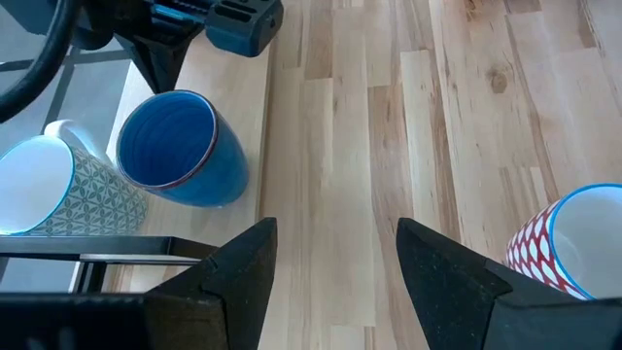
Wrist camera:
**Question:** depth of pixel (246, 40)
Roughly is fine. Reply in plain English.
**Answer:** I'd estimate 182 millimeters.

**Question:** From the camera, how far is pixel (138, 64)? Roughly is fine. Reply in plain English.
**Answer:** It's 243 millimeters away.

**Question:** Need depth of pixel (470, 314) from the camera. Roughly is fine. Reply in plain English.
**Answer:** Looks like 67 millimeters.

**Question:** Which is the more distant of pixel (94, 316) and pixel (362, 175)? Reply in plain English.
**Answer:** Pixel (362, 175), by depth.

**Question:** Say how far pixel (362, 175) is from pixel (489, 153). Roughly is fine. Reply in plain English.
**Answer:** I get 140 millimeters.

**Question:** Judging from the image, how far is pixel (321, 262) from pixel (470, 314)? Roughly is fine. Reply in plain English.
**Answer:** I get 274 millimeters.

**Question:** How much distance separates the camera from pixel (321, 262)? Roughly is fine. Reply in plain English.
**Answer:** I'd estimate 333 millimeters.

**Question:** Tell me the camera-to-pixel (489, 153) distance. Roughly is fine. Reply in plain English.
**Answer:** 342 millimeters or so.

